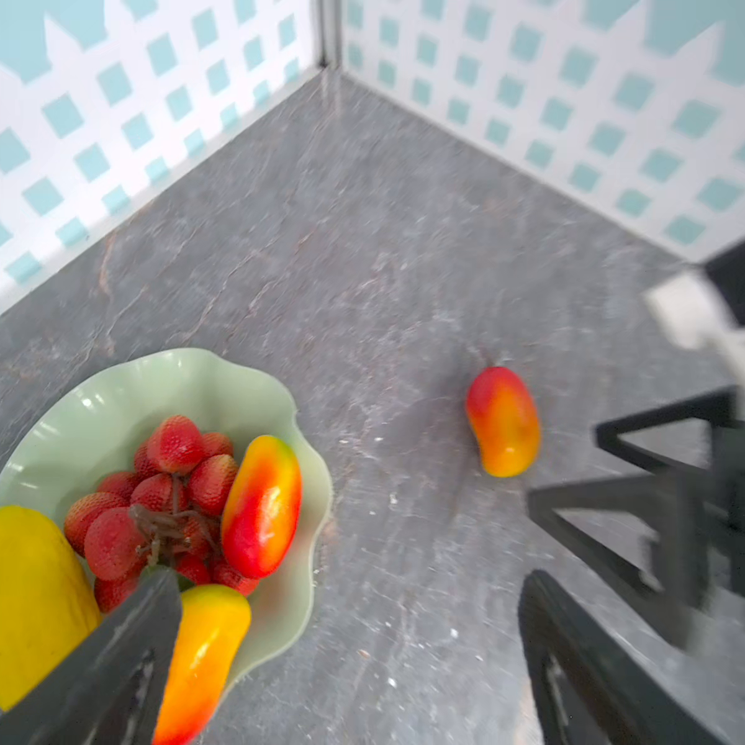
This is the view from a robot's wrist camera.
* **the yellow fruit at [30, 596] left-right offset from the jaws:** 6.5 inches left
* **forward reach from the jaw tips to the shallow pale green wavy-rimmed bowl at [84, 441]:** 7.5 inches
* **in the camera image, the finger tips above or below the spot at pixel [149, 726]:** above
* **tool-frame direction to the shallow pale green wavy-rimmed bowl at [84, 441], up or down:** down
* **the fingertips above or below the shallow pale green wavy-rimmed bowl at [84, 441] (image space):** below
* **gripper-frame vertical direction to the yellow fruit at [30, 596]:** down
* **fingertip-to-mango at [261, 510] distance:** 6.5 inches
